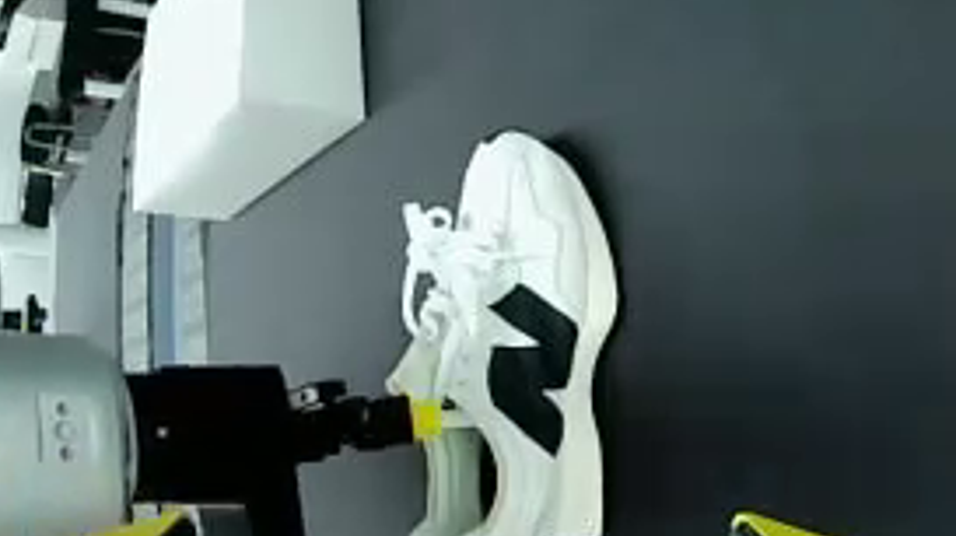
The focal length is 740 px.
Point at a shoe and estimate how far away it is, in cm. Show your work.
Position in the image: (509, 324)
Endpoints: (413, 346), (598, 360)
Size in the image = sqrt((598 - 413)^2 + (360 - 346)^2) = 186 px
Physical size ≈ 11.9 cm
Distance = focal length * physical size / size in the image = 740 * 11.9 / 186 = 47.3 cm
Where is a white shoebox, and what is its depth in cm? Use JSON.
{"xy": [253, 82], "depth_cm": 65.0}
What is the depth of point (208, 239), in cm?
107.1
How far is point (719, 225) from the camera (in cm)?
41.6
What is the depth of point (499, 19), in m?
0.580
